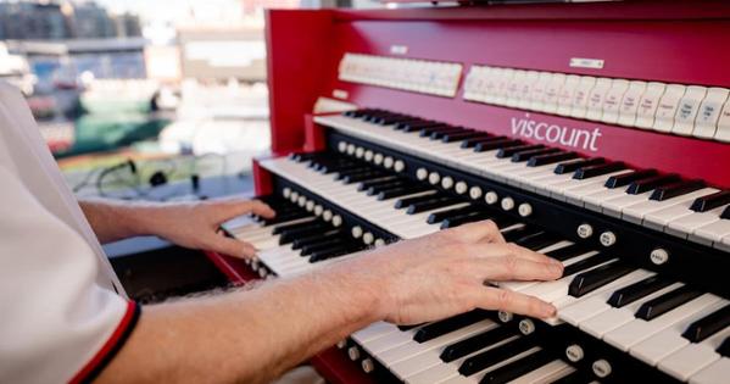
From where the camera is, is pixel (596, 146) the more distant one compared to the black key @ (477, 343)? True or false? true
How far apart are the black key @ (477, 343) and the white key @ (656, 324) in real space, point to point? roughly 17.5 cm
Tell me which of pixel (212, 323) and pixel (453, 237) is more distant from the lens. pixel (453, 237)
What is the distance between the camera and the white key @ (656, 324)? roughly 67.3 cm
